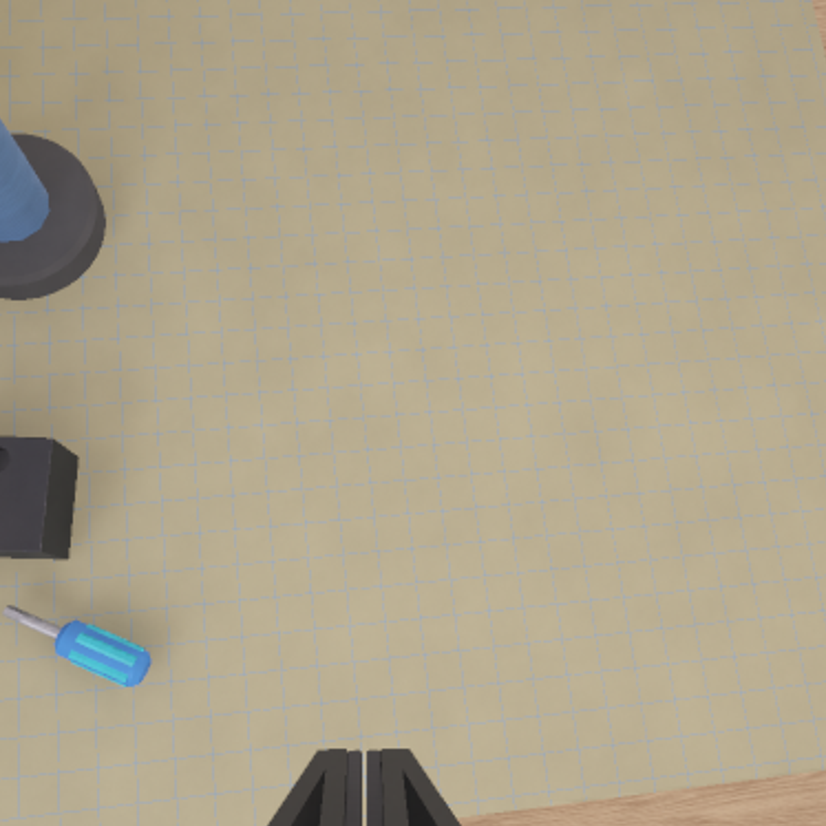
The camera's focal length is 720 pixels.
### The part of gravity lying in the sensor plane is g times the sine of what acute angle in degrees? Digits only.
19

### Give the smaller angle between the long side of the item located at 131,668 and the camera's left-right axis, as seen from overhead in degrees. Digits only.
23

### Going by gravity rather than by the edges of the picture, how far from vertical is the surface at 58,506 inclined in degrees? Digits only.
0

